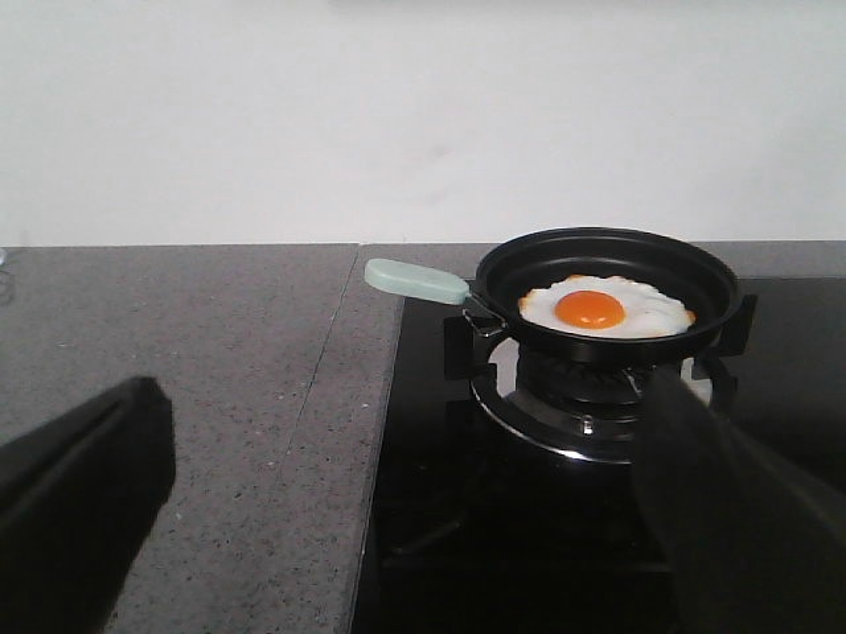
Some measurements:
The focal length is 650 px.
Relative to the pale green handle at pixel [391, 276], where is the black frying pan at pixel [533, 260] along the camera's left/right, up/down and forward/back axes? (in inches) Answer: right by 4.0 inches; up by 0.6 inches; forward by 4.5 inches
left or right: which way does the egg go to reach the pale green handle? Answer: left
